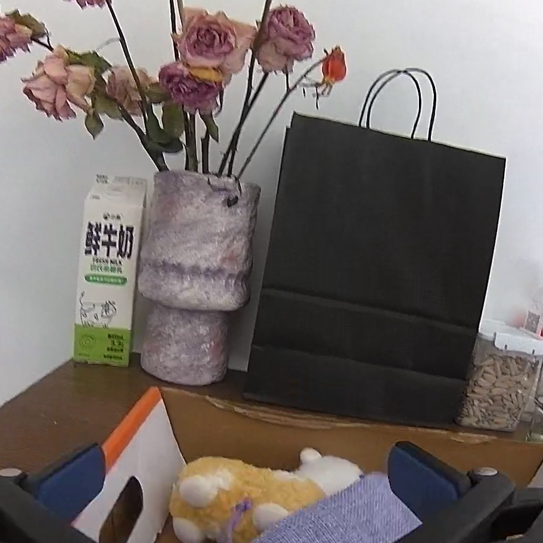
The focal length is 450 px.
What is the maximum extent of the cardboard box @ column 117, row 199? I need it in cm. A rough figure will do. 23 centimetres.
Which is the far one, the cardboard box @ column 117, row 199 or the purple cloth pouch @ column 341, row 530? The cardboard box.
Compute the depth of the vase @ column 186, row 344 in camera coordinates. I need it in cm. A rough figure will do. 51 centimetres.
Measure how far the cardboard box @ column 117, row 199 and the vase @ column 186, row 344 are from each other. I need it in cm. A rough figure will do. 19 centimetres.
